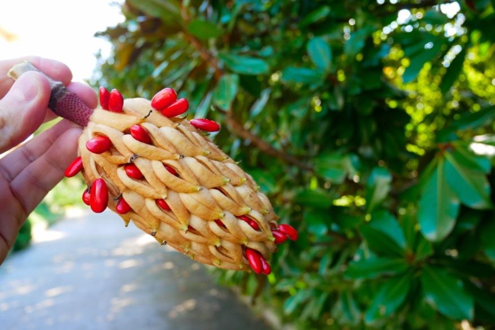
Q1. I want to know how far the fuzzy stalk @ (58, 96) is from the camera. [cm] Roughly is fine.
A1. 22 cm.

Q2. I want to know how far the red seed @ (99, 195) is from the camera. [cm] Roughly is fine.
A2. 20 cm.

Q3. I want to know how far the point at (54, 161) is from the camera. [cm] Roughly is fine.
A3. 26 cm.

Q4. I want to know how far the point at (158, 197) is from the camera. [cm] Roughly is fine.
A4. 20 cm.

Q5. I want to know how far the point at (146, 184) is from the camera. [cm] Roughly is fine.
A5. 20 cm.

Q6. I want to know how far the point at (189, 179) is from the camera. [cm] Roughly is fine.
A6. 20 cm.

